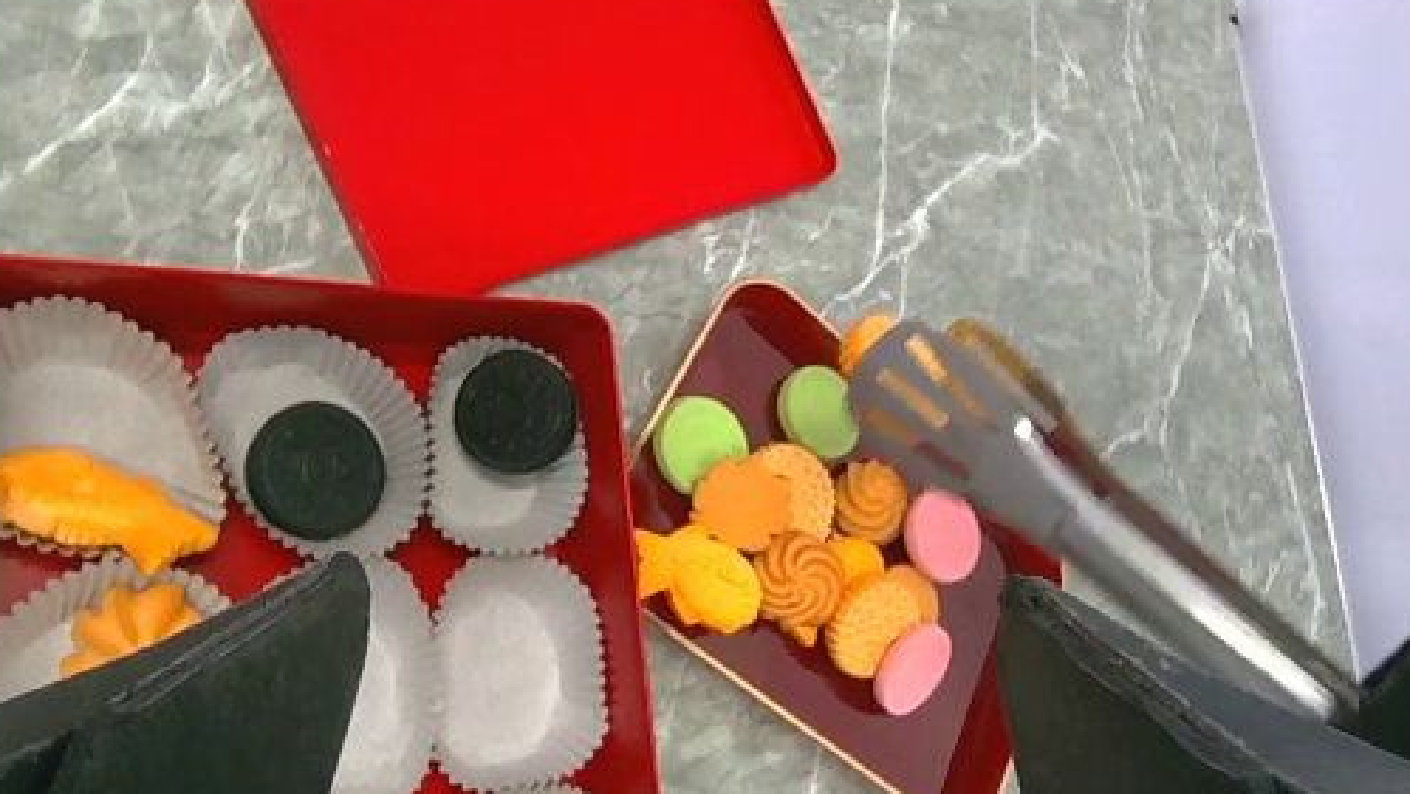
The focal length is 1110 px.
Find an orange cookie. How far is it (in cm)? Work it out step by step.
Pixel: (741, 498)
Endpoints: (704, 475), (779, 531)
Apparent size = √((779 - 704)² + (531 - 475)²) = 94 px
True size ≈ 3.9 cm
Depth = focal length × true size / apparent size = 1110 × 3.9 / 94 = 46.1 cm
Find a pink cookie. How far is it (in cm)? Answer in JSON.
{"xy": [942, 538], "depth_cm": 51.9}
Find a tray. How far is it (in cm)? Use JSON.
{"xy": [190, 312], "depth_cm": 34.2}
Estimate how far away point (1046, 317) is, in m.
0.636
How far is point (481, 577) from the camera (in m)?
0.397
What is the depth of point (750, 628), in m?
0.471
